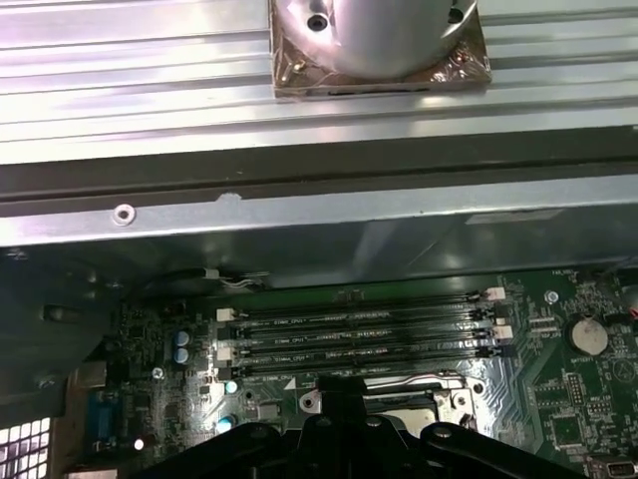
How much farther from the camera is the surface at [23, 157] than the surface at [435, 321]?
4.1 cm

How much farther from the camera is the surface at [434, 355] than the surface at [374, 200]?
13.5 cm

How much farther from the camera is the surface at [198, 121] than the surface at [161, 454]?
7.0 cm

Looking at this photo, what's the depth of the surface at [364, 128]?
28.4 cm

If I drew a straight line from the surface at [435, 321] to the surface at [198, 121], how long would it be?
20.9 cm

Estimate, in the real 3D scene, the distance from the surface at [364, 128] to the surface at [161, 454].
24.1 cm

